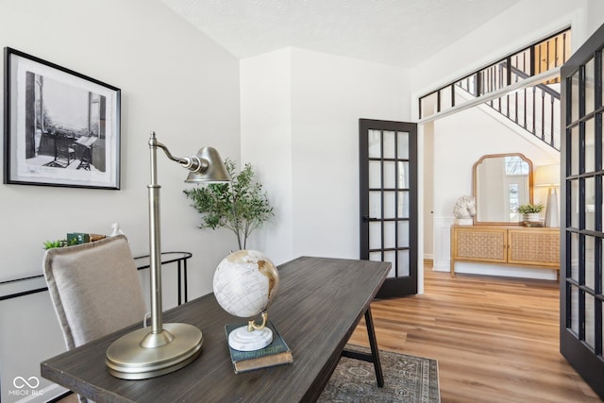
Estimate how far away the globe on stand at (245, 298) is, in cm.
81.8
